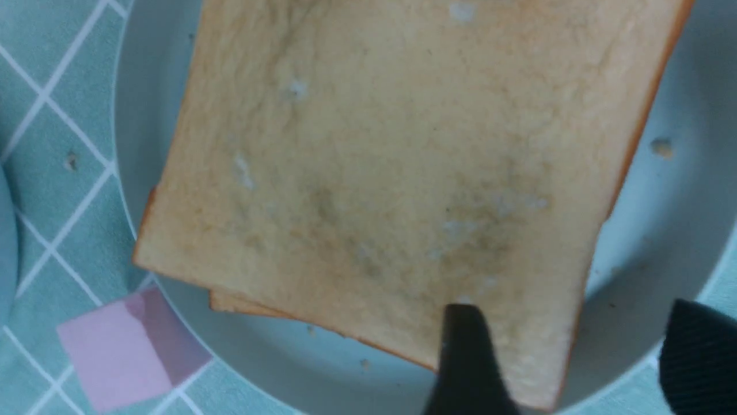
The real-world distance between the spot at (395, 366) and the pink square @ (132, 346) is approximately 0.09 metres.
The distance from the camera to the pink square @ (132, 346) comes out to 0.17 metres.
The distance between the lens and the spot at (249, 319) is 0.19 metres.
In this image, the depth of the spot at (458, 144) is roughly 0.13 metres.
Comparing the spot at (67, 220) with the spot at (395, 366), the object at greater depth is the spot at (67, 220).
The image puts the spot at (682, 280) at a depth of 0.15 metres.
Measured point to point, the spot at (505, 316) and the spot at (682, 280) are 0.05 metres apart.
Measured from the camera, the spot at (505, 316) is 0.13 metres away.
